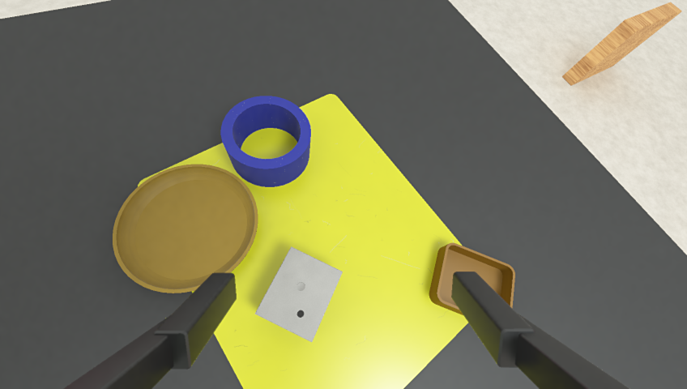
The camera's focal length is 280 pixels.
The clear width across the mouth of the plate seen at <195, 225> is 14 cm.
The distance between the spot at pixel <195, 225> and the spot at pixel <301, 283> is 14 cm.
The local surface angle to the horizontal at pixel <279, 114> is 90 degrees.
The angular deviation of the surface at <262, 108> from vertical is 2 degrees.
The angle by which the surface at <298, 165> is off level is 90 degrees.
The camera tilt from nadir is 25 degrees.
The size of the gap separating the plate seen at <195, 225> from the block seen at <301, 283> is 4 cm.
